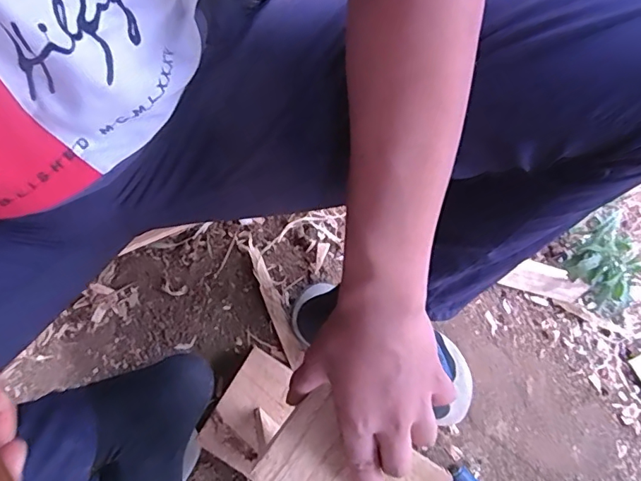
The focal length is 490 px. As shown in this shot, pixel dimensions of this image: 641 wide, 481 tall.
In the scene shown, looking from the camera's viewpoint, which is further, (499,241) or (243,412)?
(243,412)

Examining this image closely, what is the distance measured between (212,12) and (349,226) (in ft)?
0.525

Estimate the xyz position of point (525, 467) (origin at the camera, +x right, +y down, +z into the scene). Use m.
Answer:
(0.266, 0.296, 0.650)

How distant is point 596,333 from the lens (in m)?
0.745

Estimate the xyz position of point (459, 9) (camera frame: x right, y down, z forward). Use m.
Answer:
(0.063, -0.104, 0.224)

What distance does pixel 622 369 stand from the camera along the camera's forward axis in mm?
744

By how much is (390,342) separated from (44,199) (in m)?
0.220

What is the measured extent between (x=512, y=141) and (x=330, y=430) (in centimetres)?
23.3

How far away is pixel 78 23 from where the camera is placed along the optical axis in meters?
0.224

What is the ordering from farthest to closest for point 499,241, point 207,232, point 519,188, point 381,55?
point 207,232 → point 499,241 → point 519,188 → point 381,55

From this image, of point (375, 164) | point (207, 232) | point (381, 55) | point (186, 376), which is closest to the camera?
point (381, 55)

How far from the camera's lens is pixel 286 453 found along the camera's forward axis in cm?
35.3

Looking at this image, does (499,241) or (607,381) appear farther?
(607,381)

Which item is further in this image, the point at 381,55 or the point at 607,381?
the point at 607,381

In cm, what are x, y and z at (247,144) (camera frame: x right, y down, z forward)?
(-4.8, -6.3, 32.1)

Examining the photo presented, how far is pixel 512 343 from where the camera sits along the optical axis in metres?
0.684

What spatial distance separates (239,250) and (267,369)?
0.156 metres

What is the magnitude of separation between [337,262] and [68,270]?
331 millimetres

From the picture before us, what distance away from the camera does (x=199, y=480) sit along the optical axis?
22.06 inches

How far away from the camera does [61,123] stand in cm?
24.9

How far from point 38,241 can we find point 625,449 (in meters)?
0.794

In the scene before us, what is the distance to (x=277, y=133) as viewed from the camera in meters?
0.314

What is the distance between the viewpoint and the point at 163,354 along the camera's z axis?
0.586 m
